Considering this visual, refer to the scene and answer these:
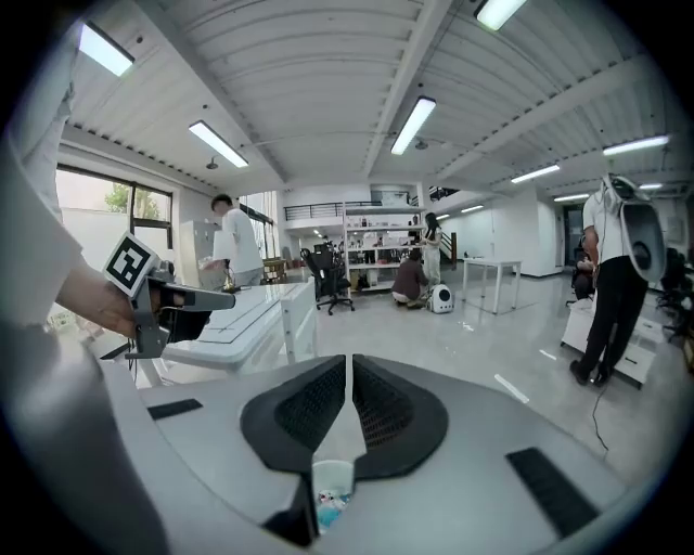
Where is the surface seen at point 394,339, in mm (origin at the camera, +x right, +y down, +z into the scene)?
(478, 719, 1711)

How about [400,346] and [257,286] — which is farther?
[400,346]

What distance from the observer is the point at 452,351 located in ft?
4.391

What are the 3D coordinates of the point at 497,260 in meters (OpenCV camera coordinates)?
(2.131, -0.210, 1.910)

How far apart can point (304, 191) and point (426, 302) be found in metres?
4.709

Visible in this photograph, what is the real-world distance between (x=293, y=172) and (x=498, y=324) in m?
4.731

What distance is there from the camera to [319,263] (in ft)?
10.003

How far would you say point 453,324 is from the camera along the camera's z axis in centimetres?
186.4

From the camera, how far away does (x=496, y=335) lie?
142.6cm

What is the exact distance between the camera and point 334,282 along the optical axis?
2488 mm

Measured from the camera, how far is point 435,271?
9.264 ft

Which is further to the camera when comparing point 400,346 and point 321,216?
point 321,216

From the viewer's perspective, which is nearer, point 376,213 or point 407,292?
point 407,292

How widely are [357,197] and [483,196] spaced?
385.6cm

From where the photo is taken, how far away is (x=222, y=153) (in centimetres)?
159.5

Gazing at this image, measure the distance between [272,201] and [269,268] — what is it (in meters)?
2.249

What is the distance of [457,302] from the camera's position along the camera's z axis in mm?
2574
